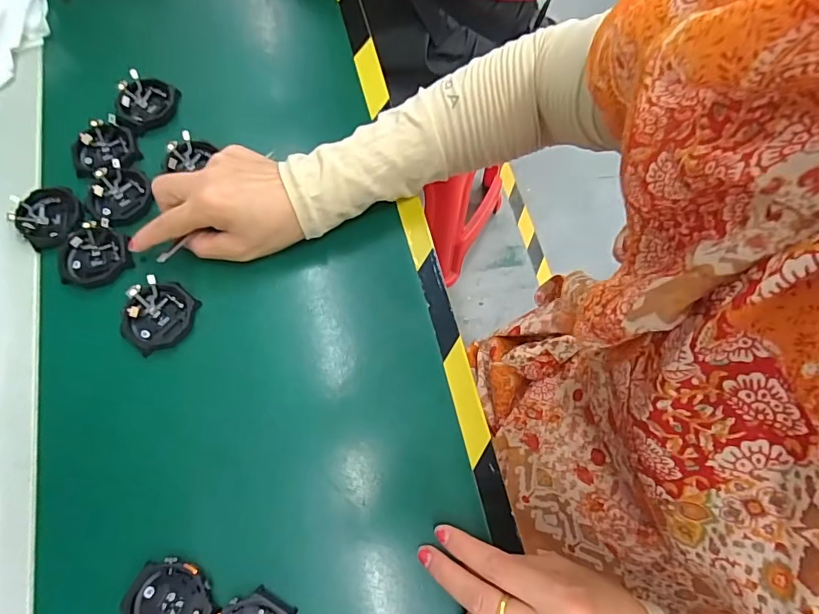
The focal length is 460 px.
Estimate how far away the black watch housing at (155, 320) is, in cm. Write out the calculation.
Endpoints: (181, 286), (129, 343)
Actual size ≈ 5.6 cm
Apparent size = √((181 − 129)² + (343 − 286)²) = 77 px
Distance from the camera = focal length × actual size ÷ apparent size = 460 × 5.6 ÷ 77 = 33.5 cm
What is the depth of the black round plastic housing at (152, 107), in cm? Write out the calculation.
Endpoints: (114, 104), (179, 103)
Actual size ≈ 5.5 cm
Apparent size = √((179 − 114)² + (104 − 103)²) = 65 px
Distance from the camera = focal length × actual size ÷ apparent size = 460 × 5.5 ÷ 65 = 38.9 cm
